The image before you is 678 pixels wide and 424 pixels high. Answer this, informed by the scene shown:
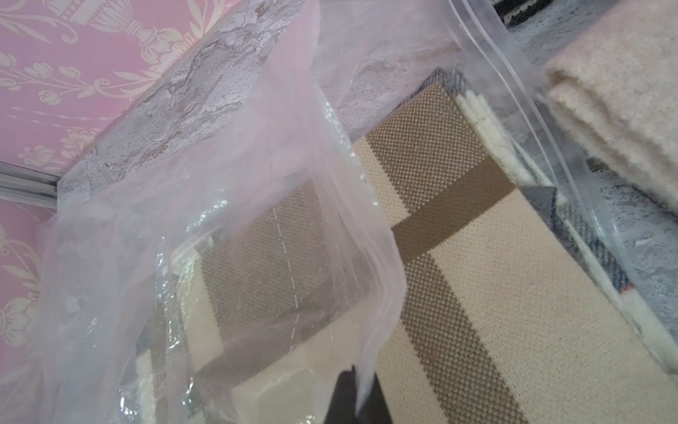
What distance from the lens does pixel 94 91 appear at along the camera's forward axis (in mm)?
480

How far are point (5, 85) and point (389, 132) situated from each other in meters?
0.52

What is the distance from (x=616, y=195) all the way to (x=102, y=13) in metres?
0.54

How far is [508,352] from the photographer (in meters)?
0.15

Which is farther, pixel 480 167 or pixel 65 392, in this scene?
pixel 65 392

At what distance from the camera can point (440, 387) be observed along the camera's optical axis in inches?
6.29

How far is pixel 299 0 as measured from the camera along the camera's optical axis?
36.0 centimetres

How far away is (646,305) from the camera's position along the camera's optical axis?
160 millimetres

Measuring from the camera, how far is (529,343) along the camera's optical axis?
0.14 metres

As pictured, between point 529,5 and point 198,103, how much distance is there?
358 mm

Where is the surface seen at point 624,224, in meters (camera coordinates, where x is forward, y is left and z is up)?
(0.183, -0.167, -0.007)

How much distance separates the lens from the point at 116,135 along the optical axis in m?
0.48

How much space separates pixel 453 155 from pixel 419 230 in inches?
1.74

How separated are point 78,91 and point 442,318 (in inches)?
21.92

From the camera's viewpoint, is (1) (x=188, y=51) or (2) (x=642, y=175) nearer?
(2) (x=642, y=175)

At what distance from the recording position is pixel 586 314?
138 millimetres

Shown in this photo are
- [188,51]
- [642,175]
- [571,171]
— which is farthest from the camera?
[188,51]

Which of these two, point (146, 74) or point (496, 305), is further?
point (146, 74)

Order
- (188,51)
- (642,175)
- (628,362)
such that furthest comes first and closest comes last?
(188,51) > (642,175) > (628,362)

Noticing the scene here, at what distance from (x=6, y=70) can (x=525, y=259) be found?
0.59 m

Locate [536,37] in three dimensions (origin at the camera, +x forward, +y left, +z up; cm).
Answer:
(22.7, -14.4, 11.9)

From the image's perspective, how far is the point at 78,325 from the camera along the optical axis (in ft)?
1.41

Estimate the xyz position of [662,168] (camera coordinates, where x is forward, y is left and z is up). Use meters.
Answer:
(0.143, -0.150, 0.019)
